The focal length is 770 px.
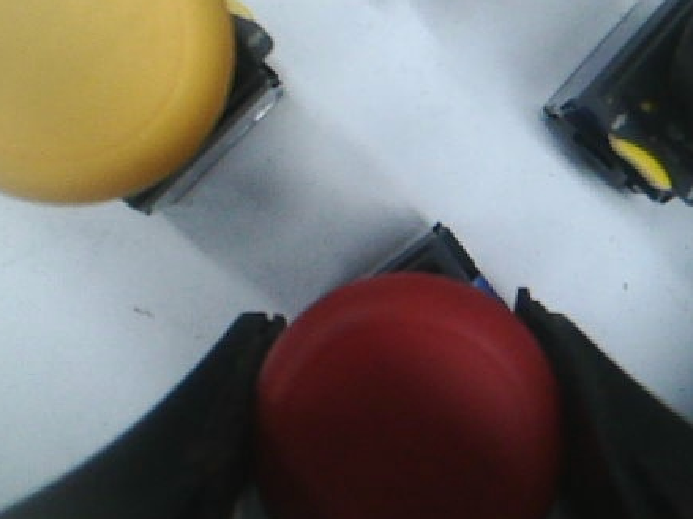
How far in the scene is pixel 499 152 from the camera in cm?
16.8

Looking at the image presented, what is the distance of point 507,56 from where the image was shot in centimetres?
16.6

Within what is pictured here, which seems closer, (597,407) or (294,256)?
(597,407)

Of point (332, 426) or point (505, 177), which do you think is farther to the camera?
point (505, 177)

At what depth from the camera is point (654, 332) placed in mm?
173

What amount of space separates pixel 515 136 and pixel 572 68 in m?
0.02

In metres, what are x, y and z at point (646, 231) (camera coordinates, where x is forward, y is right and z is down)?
(0.171, 0.067, -0.006)

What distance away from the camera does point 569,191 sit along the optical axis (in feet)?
0.56

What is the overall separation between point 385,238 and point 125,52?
0.291 feet

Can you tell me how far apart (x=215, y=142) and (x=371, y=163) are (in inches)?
1.57

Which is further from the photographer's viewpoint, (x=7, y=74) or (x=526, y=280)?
(x=526, y=280)

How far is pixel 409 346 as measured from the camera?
0.309ft

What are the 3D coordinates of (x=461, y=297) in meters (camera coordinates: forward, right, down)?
(0.098, 0.015, 0.005)

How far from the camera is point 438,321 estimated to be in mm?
95

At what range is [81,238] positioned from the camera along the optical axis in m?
0.17

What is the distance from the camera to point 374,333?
9.5 centimetres

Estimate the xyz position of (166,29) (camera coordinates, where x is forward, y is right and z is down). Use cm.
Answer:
(8.9, -2.1, -2.7)

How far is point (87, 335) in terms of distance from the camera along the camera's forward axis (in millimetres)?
169

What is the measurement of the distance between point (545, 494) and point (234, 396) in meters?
0.04

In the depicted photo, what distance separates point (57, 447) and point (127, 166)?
9.9cm

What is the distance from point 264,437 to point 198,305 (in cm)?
7.5
